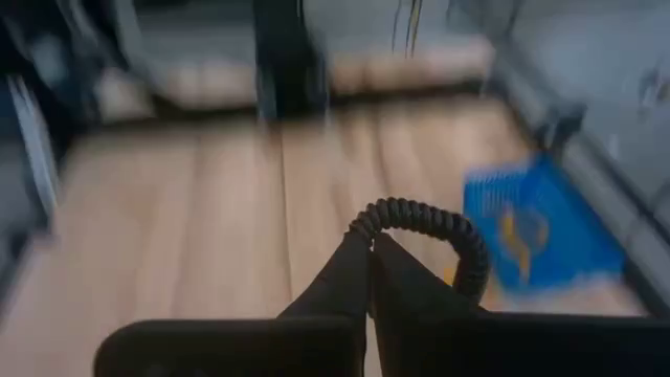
How far from the camera would you say the black spring keychain @ (429, 219) is?
116 mm

How far from the camera would you say point (306, 211) is?
452 mm

How far from the camera would you say point (367, 225) is?
109 mm

How far from the camera would you say point (589, 296) is?
376 mm

How far from the camera would you say point (332, 182) is?
480 mm

How far from the camera would you say point (499, 60) is?
622 mm

Camera distance of point (92, 310)?
378 mm

